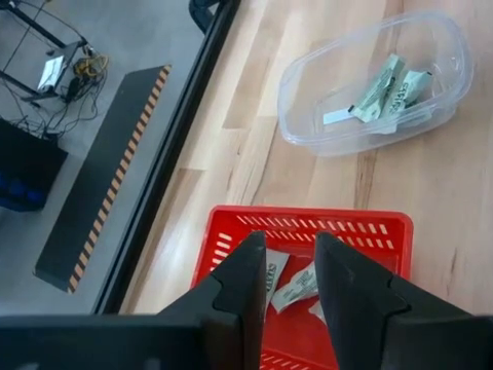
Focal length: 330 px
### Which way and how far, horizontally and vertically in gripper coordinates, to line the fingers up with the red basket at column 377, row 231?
6.5 cm right, 4.5 cm down

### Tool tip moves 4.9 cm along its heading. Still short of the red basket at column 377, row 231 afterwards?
yes

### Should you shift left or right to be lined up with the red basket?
right

